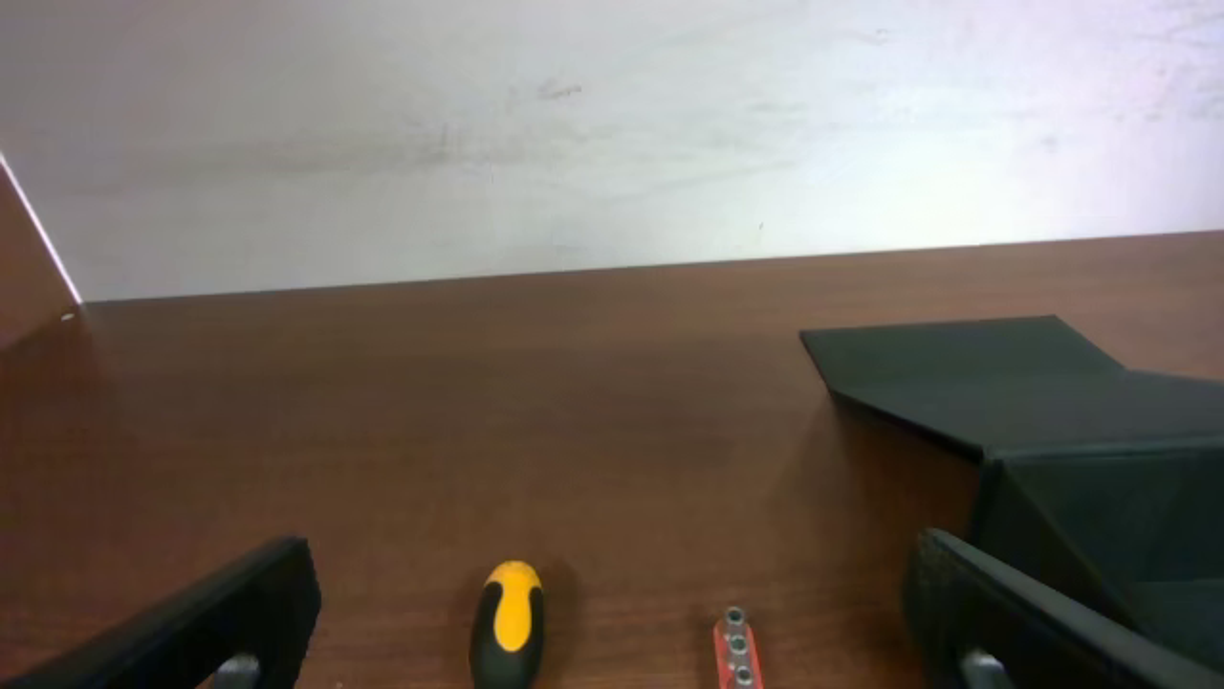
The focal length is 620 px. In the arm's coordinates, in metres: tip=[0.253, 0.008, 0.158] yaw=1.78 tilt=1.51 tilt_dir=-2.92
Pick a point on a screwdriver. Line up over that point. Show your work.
Screwdriver: at (507, 630)
Going straight down, the gripper lands: below the picture
Gap right in the picture ≈ -0.049 m
Gap up in the picture ≈ 0.090 m
Picture right, in the arm's axes = (cos(yaw), sin(yaw)) = (cos(1.78), sin(1.78)) = (-0.208, 0.978)
Picture up, in the arm's axes = (-sin(yaw), cos(yaw)) = (-0.978, -0.208)
Move = gap right × picture right + gap up × picture up = -0.049 × (-0.208, 0.978) + 0.090 × (-0.978, -0.208) = (-0.078, -0.067) m
Goal = tip + move = (0.253, 0.008) + (-0.078, -0.067) = (0.175, -0.059) m
Length of the move = √((-0.078)² + (-0.067)²) = 0.103 m
Lined up before the move (within 0.02 m)? 0.103 ≥ 0.02, so no
